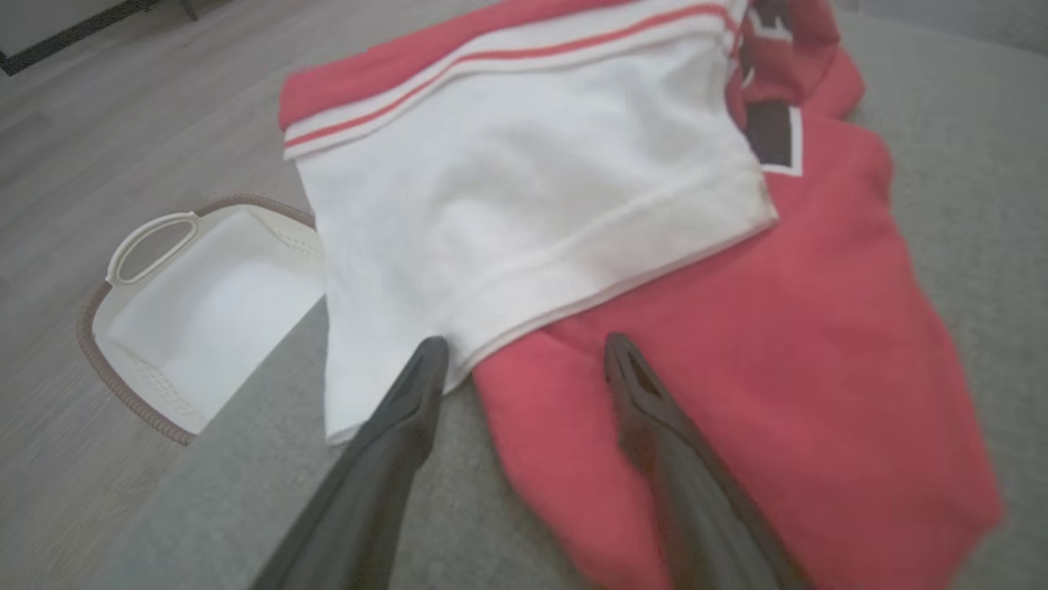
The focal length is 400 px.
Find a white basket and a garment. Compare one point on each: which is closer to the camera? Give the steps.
White basket: at (183, 324), depth ~ 45.9 cm
Garment: at (529, 169), depth ~ 9.8 cm
Compare the depths: 9.8 < 45.9
Closer to the camera: garment
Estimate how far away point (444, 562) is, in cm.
8.4
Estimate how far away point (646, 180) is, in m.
0.086
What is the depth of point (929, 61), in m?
0.159
